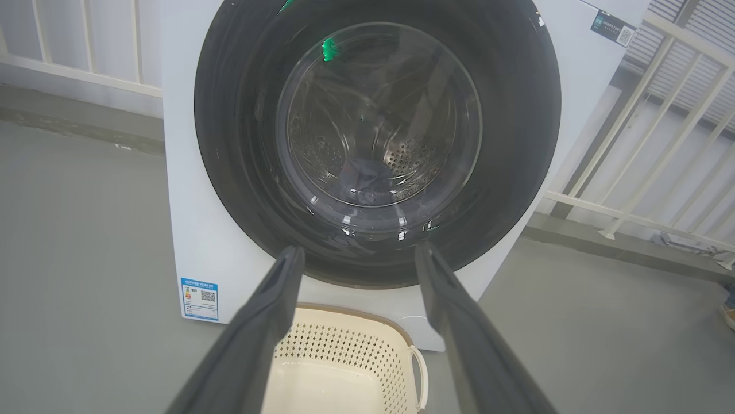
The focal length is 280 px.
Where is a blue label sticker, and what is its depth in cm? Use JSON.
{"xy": [200, 298], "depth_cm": 52.8}
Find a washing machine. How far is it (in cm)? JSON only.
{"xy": [374, 119], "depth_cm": 42.1}
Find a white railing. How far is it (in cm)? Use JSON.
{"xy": [623, 216], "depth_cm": 142.2}
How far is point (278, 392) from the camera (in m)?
0.489
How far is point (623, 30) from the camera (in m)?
0.348
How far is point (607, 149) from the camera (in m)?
1.270
